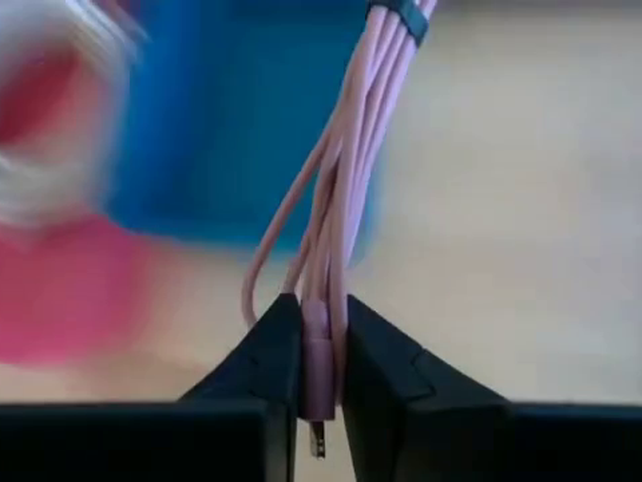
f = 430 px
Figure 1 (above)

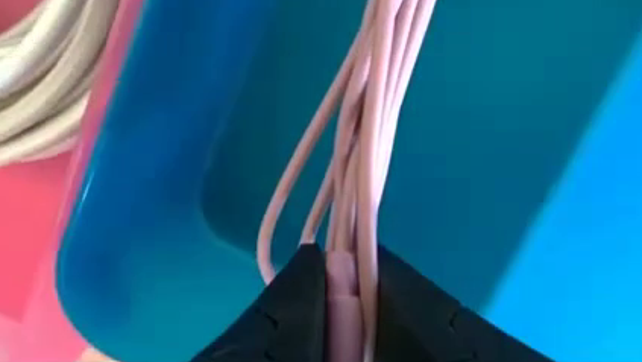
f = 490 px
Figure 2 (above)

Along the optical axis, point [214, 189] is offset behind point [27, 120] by 0.037 m.
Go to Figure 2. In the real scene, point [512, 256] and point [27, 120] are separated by 0.149 m, point to point.
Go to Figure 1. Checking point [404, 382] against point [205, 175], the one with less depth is point [404, 382].
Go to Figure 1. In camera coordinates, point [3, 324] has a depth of 0.272 m.
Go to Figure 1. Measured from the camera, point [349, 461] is 0.231 m away.
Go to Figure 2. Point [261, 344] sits 0.063 m from the camera.
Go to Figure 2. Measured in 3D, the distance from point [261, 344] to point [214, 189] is 0.108 m.
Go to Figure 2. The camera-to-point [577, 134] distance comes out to 0.153 m.
